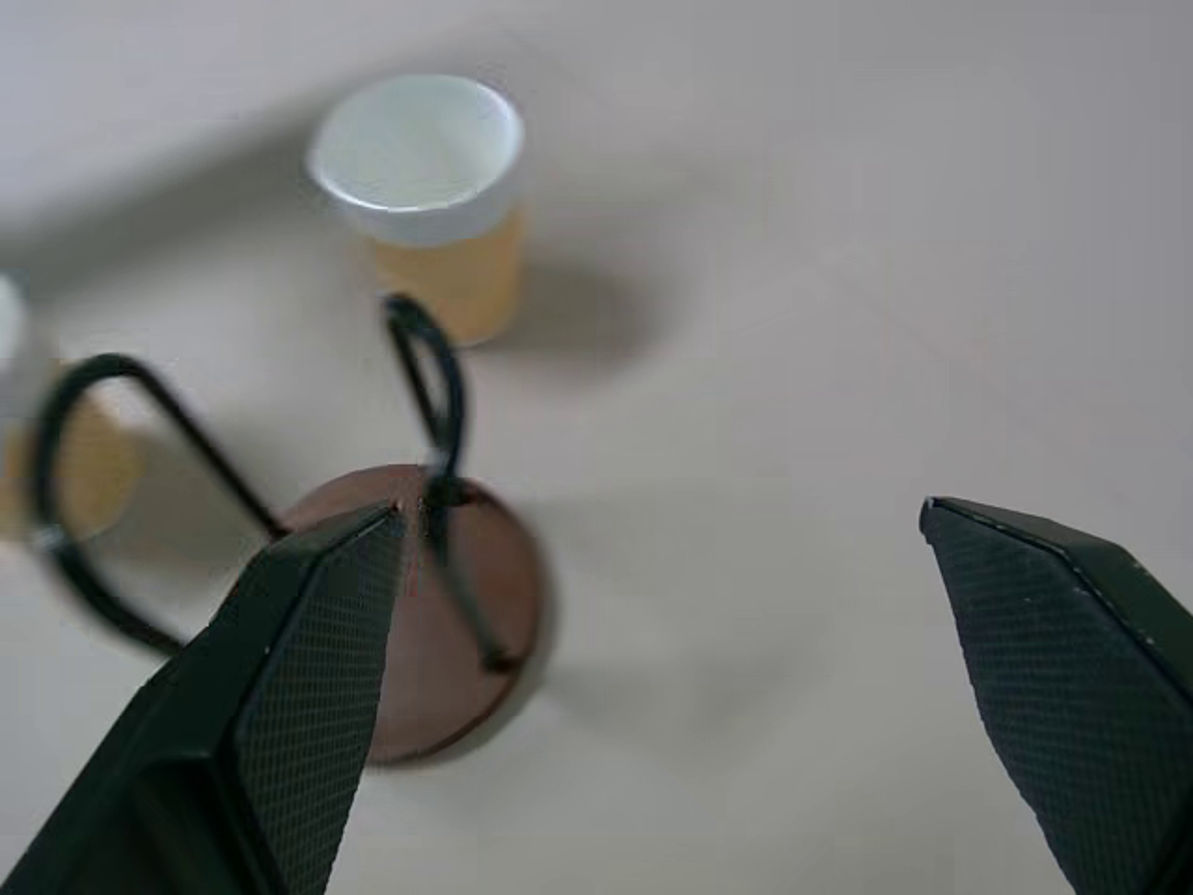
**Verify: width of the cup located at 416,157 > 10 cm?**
no

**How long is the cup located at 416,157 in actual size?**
9 cm

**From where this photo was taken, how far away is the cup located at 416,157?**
28 cm

